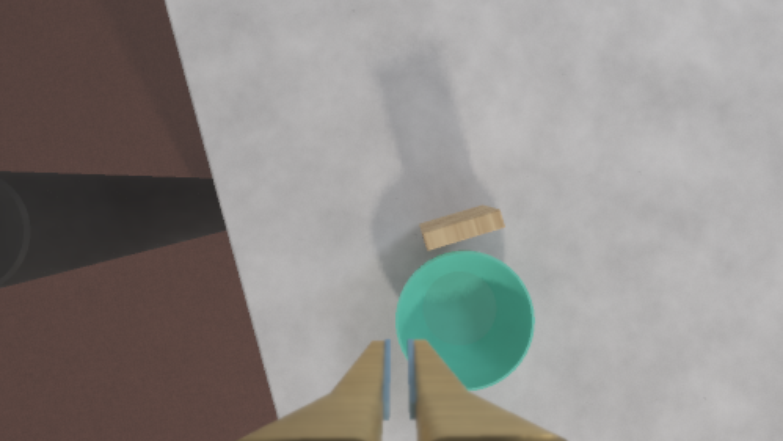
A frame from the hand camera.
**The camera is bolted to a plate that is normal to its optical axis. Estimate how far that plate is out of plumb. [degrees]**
86 degrees

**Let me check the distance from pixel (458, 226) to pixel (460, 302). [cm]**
10.4 cm

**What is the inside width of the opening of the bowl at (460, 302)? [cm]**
9.1 cm

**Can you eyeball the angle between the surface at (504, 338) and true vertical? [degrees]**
31 degrees

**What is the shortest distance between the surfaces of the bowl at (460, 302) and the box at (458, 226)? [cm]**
1.0 cm

